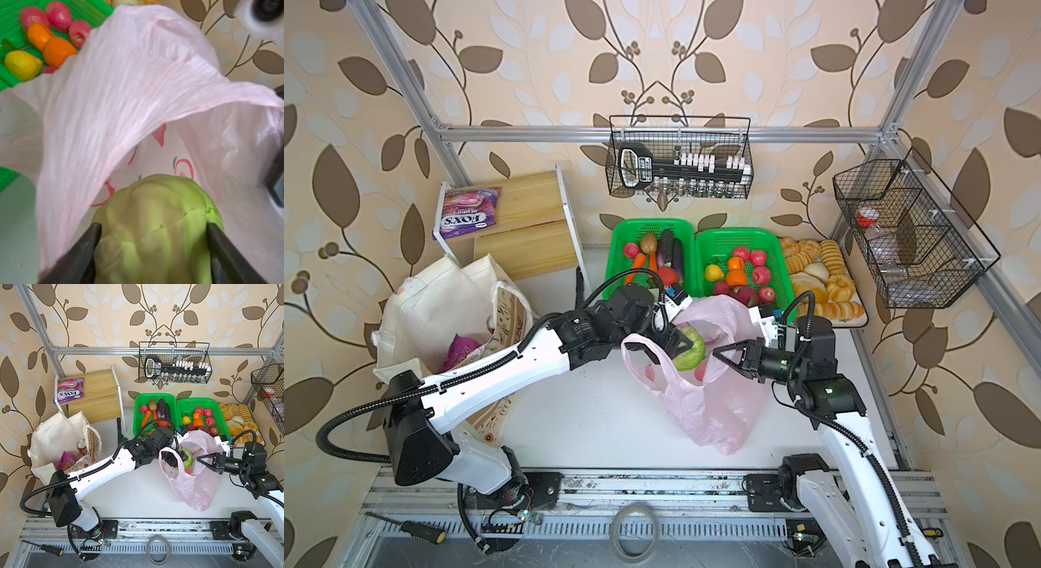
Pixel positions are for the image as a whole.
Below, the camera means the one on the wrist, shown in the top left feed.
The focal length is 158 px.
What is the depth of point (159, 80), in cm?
8.2
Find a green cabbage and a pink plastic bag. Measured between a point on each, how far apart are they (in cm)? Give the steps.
Green cabbage: at (156, 196), depth ≈ 8.1 cm
Pink plastic bag: at (124, 86), depth ≈ 7.8 cm
Offset in the image plane ≈ 5.4 cm
Depth offset = 8.1 - 7.8 = 0.3 cm
Total distance = √(offset in the image plane² + depth offset²) = √(5.4² + 0.3²) = 5.4 cm
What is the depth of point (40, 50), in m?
0.35
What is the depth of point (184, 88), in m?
0.08
